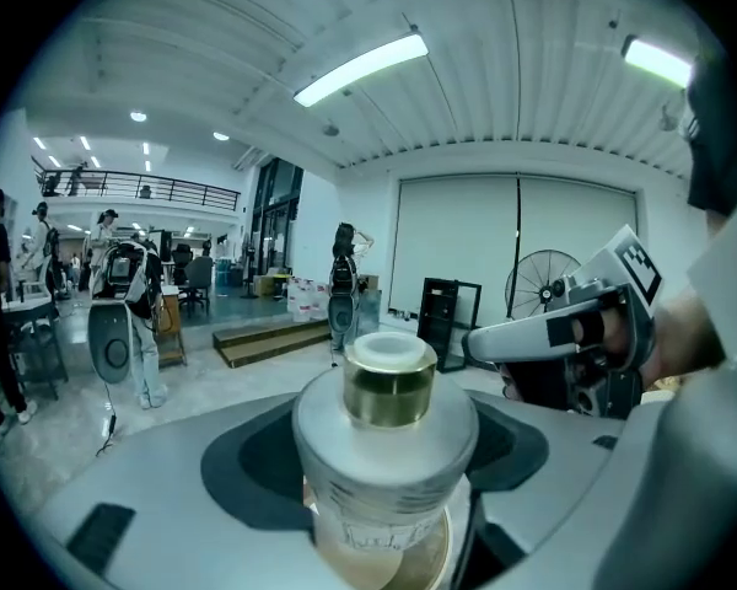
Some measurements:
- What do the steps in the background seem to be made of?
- The low steps appear to be made of wood.
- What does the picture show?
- A fisheye view shows a bottle with a gold-coloured neck held close to the camera in a large bright indoor space, with people, equipment and a big fan in the background.
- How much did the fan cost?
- I can't tell from the photo.
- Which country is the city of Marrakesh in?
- Marrakesh is in Morocco.
- How far is the gold cap at x=386, y=380 from me, looking through this camera? Use feet.
- The depth is 0.2 feet.
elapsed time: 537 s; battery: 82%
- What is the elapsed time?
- 537 s
